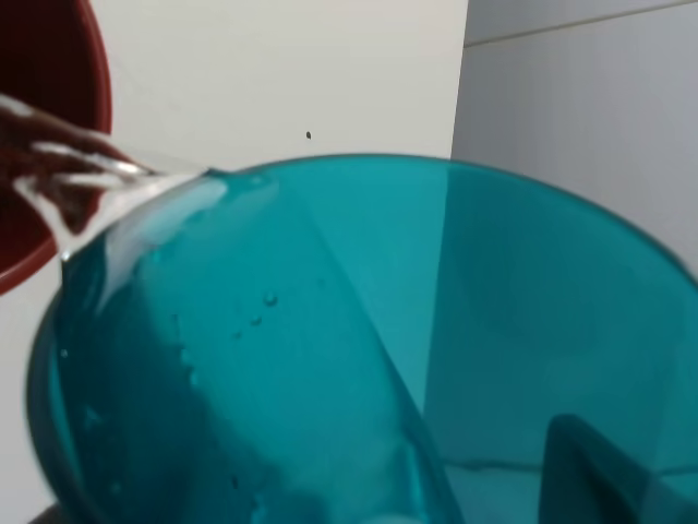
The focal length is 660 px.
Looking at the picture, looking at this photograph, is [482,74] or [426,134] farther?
[482,74]

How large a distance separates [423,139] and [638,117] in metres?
0.206

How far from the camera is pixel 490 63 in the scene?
2.050 ft

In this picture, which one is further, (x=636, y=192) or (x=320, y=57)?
(x=636, y=192)

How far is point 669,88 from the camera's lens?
52.8 cm

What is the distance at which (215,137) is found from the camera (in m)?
0.297

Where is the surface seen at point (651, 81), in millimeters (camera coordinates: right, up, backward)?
(240, 146, -537)

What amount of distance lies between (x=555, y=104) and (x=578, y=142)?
0.042m

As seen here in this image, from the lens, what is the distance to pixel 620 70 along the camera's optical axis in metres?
0.553

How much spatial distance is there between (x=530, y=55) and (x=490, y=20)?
6.0 cm

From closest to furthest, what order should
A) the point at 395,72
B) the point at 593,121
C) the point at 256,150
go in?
the point at 256,150 < the point at 395,72 < the point at 593,121

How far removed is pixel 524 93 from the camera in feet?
1.973

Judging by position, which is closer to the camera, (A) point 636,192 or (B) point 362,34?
(B) point 362,34

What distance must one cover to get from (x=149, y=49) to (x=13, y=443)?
6.14 inches

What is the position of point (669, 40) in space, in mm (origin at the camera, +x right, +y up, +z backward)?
(251, 176, -531)

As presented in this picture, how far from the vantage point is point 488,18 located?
24.95 inches

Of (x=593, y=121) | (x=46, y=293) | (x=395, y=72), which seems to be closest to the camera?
(x=46, y=293)

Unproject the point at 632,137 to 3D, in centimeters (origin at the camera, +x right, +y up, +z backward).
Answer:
(22.7, 10.2, -54.2)

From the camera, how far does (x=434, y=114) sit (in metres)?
0.461

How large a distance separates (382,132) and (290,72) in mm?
87

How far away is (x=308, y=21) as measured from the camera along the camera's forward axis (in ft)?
1.140

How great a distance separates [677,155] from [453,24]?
0.204m

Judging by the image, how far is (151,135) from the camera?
269mm
